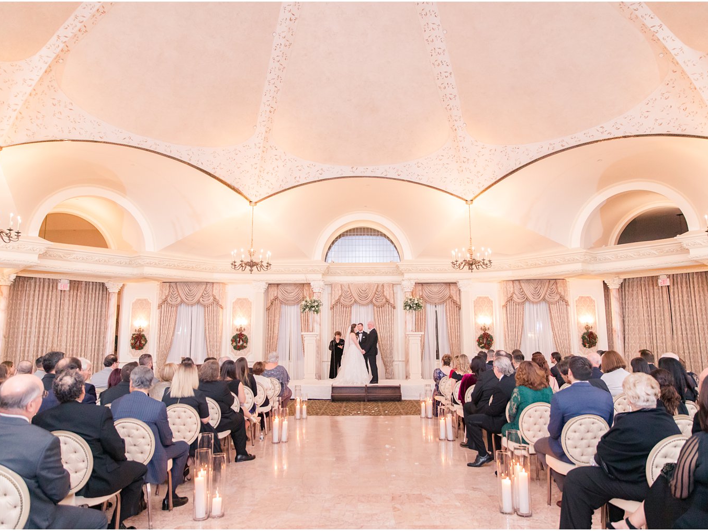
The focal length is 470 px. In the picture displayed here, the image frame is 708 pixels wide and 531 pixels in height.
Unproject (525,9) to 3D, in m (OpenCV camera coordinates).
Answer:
(2.84, -4.24, 7.83)

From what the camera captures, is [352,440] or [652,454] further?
[352,440]

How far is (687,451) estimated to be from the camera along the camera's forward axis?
2468 millimetres

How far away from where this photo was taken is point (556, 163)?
11.0 metres

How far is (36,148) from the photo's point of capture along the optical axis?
32.1 feet

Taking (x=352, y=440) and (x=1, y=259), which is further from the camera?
(x=1, y=259)

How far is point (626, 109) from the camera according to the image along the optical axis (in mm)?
8984

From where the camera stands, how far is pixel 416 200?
1354 cm

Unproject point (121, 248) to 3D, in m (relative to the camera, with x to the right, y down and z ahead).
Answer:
(-7.06, -0.52, 14.46)

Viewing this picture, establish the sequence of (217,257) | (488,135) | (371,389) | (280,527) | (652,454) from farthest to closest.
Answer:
(217,257)
(371,389)
(488,135)
(280,527)
(652,454)

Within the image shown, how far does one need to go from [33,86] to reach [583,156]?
1115 cm

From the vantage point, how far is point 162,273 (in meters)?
13.7

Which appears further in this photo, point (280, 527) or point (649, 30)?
point (649, 30)

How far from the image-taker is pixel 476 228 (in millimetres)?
13876

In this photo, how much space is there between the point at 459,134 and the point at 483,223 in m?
3.58

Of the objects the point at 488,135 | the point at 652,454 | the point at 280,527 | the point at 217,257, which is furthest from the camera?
the point at 217,257

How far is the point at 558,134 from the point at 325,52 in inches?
202

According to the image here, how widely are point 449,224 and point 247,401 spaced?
8750 mm

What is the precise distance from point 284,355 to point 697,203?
39.7ft

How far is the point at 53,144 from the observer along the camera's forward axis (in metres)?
9.79

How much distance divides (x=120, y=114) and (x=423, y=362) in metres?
10.8

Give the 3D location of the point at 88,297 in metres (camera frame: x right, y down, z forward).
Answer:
(-7.82, 0.96, 14.07)

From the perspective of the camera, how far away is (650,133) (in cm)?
904
